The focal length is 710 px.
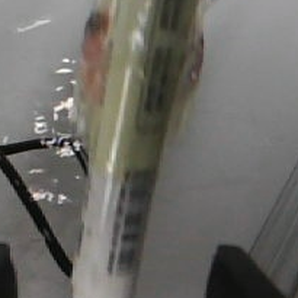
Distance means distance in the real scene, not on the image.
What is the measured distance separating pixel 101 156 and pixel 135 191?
0.034 feet

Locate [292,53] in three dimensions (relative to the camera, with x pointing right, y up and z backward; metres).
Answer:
(0.062, 0.042, -0.312)

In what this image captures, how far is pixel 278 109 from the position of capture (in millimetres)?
294

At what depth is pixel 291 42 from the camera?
1.031ft

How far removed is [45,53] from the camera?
0.240 meters

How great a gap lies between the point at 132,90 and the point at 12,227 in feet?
0.288

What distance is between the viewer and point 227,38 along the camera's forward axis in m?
0.293

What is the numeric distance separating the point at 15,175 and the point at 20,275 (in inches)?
1.19

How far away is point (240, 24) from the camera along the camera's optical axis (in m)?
0.300

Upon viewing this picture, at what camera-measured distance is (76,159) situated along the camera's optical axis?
232 mm

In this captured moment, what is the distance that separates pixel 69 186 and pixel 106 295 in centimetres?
7.0

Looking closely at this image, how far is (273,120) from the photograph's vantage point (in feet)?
0.952

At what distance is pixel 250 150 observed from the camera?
27.7 cm

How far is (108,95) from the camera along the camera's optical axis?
0.145 meters

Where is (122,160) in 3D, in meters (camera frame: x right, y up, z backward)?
(-0.005, -0.002, -0.147)

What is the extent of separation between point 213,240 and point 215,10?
9.8 centimetres

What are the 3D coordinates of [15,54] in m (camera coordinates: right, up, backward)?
(-0.044, 0.031, -0.233)
